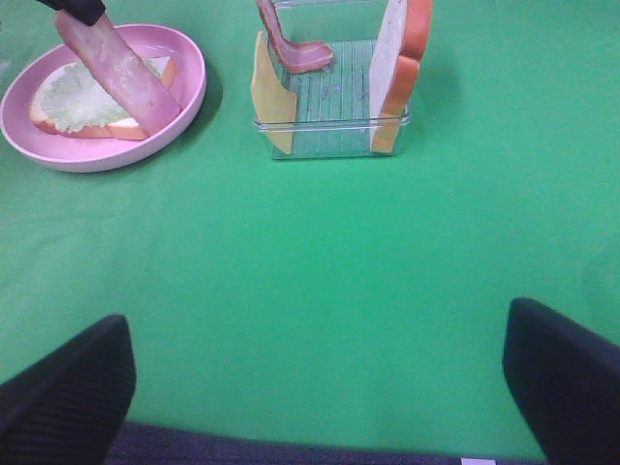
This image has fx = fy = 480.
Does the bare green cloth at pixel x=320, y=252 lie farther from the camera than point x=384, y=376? yes
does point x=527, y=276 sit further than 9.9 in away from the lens yes
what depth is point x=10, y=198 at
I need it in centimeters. That's 44.7 cm.
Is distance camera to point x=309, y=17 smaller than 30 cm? no
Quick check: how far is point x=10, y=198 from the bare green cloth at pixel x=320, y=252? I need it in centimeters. The distance is about 29.3 cm.
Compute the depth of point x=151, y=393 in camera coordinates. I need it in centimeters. Roughly 33.5 cm from the viewpoint.
